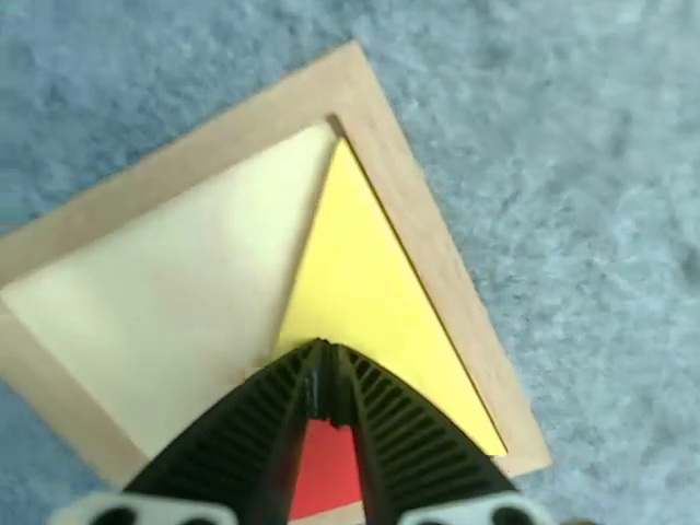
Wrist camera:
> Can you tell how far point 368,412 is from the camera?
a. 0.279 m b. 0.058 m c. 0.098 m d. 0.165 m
c. 0.098 m
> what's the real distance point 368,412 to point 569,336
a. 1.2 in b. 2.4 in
b. 2.4 in
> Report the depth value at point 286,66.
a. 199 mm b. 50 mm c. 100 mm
c. 100 mm
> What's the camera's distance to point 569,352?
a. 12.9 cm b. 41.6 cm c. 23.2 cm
a. 12.9 cm
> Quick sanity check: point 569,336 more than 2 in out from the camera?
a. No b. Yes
b. Yes
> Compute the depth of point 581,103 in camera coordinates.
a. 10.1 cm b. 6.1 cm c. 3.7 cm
a. 10.1 cm
